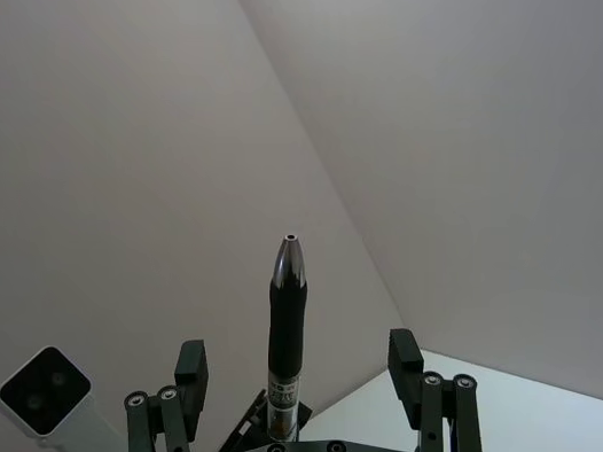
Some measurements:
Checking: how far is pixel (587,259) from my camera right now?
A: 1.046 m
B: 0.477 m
B
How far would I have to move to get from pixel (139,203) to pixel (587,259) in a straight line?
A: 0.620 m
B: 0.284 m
A
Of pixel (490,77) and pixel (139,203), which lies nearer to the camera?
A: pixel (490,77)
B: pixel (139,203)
A
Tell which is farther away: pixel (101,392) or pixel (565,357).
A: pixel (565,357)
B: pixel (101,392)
B
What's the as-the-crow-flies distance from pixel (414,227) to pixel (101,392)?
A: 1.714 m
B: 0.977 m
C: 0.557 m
C
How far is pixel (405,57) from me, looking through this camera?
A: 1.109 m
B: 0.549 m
B
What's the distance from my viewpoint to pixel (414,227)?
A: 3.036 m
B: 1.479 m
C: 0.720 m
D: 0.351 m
C
